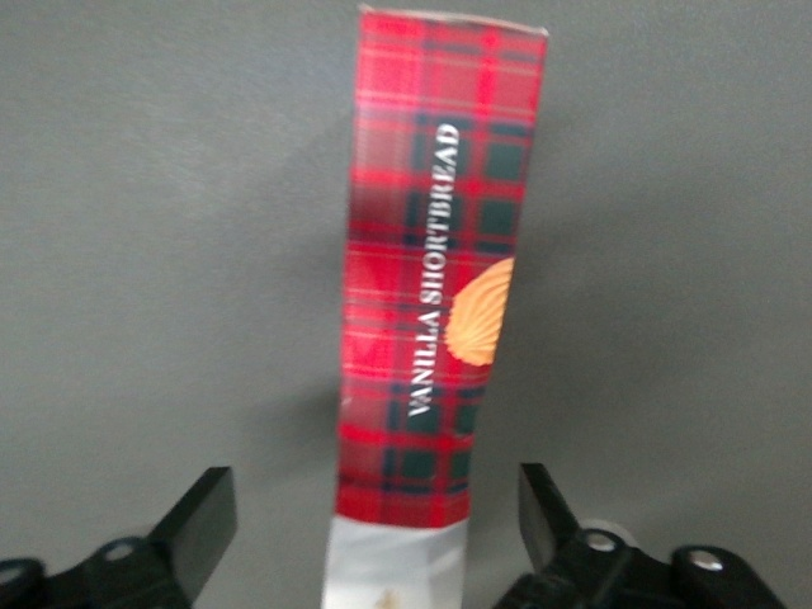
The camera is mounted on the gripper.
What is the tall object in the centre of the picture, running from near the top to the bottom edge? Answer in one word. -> Box
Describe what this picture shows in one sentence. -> A red tartan box of vanilla shortbread is in front of a plain grey surface, with two black gripper fingers at the lower corners.
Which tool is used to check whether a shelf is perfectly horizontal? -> A spirit level
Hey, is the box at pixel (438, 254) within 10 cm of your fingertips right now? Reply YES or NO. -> YES
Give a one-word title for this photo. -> Shortbread
